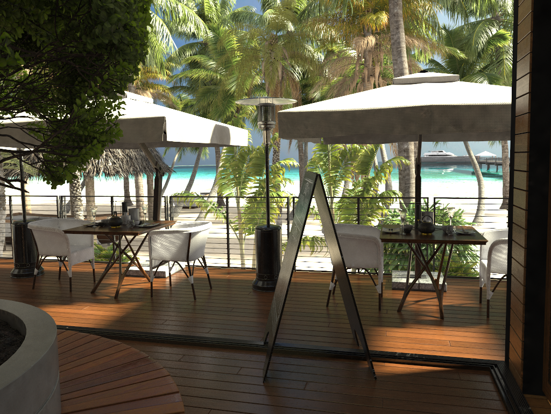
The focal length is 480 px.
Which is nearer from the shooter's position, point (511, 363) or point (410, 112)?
point (511, 363)

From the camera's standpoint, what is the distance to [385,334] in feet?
13.2

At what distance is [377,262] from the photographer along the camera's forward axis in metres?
4.64

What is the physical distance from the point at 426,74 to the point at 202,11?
32.7 metres

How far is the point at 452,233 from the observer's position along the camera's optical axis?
14.7 ft

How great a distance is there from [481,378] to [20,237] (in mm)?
5580

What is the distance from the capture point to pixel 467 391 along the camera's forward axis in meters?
3.05

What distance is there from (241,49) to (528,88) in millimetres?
18136

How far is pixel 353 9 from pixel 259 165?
1081 cm

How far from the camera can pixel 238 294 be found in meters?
5.28

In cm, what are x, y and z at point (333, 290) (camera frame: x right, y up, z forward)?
(63, -101, 521)

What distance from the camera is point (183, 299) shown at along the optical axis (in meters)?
5.13

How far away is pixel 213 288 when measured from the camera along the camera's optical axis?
18.2ft

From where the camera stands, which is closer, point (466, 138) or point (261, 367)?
point (261, 367)

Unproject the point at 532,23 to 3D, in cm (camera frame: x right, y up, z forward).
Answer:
(151, 102, 281)

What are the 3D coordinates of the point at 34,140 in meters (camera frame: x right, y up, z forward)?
(-2.23, 0.53, 4.42)

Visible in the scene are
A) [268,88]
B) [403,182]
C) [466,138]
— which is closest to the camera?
[466,138]

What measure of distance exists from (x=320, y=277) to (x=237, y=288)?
3.57 feet

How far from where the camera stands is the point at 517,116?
3.15 m

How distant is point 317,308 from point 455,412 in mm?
2057

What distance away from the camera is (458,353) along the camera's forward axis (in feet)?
11.9

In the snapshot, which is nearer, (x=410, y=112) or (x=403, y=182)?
(x=410, y=112)

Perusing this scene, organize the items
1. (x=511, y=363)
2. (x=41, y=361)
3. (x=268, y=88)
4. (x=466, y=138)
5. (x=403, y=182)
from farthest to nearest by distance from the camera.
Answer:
1. (x=268, y=88)
2. (x=403, y=182)
3. (x=466, y=138)
4. (x=511, y=363)
5. (x=41, y=361)
